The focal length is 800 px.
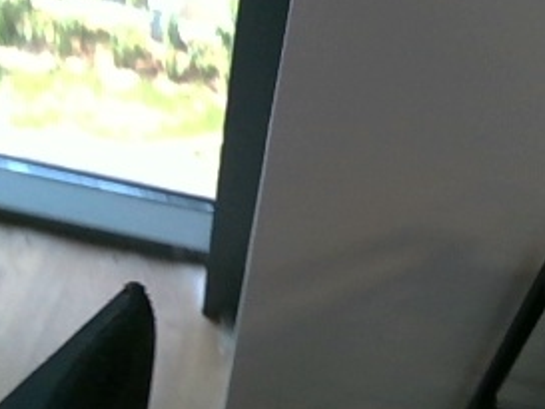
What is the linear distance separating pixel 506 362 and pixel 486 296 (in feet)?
0.156

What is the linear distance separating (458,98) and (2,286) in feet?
2.437

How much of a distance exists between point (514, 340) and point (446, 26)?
22.7 centimetres

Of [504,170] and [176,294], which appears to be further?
[176,294]

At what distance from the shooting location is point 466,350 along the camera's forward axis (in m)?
0.589

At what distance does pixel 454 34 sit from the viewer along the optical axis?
41.8 cm

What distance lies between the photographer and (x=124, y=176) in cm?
108.9

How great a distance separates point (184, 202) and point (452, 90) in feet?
2.354

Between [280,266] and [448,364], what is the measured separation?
15.3cm

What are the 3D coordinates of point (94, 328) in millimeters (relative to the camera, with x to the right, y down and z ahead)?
(-20, 14, 91)

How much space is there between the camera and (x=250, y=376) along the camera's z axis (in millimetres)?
691

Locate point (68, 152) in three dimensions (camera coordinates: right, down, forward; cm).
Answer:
(-27.3, -7.1, 108.4)

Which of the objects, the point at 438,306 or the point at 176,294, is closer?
the point at 438,306

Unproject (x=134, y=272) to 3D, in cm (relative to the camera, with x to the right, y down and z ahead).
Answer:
(-18.0, 8.8, 106.7)

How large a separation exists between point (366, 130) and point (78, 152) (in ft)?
2.248

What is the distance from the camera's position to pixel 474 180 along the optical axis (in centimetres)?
48.0

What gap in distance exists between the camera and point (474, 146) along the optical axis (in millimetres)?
463

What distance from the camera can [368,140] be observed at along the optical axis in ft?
1.566

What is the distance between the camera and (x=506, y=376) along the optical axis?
21.95 inches

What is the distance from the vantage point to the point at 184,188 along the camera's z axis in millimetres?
1080
